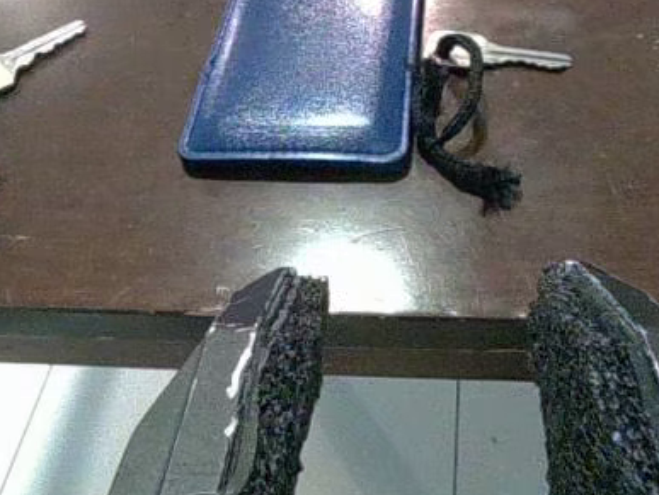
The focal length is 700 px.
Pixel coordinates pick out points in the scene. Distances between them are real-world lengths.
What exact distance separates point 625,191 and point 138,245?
13.9cm

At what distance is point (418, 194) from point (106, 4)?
157 millimetres

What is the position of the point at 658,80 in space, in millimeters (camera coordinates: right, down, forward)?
(105, -53, 212)

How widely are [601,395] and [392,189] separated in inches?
4.96

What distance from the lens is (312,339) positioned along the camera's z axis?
9.9cm

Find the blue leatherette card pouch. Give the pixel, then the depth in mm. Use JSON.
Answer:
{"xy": [303, 62], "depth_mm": 223}

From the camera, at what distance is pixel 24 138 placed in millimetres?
231

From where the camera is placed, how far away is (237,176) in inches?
8.30

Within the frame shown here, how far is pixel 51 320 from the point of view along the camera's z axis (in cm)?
19.7

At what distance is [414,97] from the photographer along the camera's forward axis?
0.684ft

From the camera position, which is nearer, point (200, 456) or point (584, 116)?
point (200, 456)

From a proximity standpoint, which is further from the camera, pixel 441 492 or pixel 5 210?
pixel 441 492

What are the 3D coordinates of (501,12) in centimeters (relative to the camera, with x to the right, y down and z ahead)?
(6.2, -8.4, 24.0)

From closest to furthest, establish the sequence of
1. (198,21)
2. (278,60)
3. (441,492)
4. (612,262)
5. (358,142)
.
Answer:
(612,262) → (358,142) → (278,60) → (198,21) → (441,492)

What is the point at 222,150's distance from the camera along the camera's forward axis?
0.208 metres

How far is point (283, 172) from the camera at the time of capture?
0.208 meters

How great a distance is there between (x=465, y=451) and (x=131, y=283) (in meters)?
0.729

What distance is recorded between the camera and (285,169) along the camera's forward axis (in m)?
0.207
